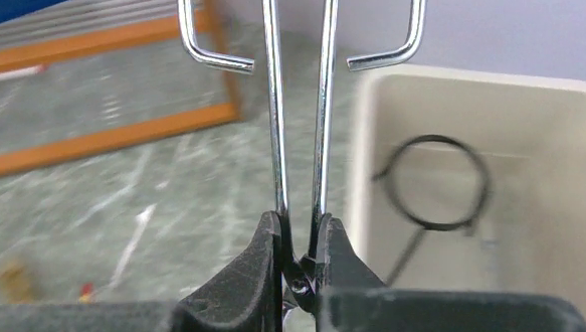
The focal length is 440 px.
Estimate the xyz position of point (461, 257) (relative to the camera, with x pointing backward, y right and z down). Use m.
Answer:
(-0.429, 0.172, 0.092)

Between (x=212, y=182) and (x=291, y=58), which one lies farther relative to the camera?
(x=291, y=58)

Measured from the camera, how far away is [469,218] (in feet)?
1.44

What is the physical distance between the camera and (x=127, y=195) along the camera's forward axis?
0.48 meters

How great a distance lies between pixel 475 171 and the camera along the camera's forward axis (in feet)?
1.55

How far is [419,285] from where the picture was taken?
41.8cm

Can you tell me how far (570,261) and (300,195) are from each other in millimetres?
265

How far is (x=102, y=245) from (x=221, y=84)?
0.23 m

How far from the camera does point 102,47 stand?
1.209 ft

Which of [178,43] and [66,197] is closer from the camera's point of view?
[66,197]

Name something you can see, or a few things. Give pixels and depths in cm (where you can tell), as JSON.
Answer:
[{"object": "black wire ring stand", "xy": [435, 184]}, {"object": "white bin", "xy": [496, 95], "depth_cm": 36.1}, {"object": "metal tweezers", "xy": [275, 85]}]

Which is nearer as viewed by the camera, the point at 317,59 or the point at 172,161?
the point at 172,161

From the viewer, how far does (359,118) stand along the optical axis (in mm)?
339

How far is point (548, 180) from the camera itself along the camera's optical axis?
404mm

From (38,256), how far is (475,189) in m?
0.46

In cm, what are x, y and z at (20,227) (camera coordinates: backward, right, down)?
(-46.5, -27.8, 6.4)

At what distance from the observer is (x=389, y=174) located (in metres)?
0.47

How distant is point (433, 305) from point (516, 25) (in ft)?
1.65
